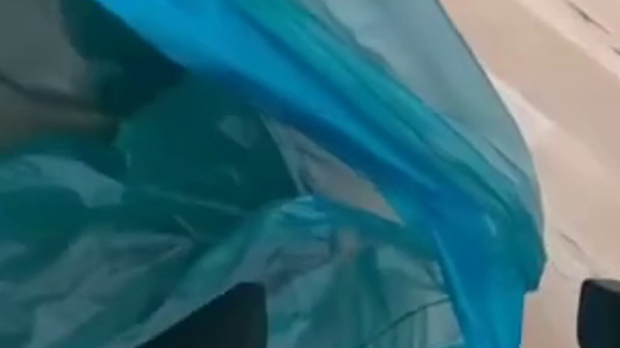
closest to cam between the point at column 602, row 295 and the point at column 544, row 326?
point at column 602, row 295
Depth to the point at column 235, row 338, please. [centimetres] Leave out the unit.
8.9
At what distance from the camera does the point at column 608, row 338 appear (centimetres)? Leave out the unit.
9.0
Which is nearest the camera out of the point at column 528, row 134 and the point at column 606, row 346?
point at column 606, row 346
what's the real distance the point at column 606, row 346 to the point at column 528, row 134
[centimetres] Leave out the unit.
30.1
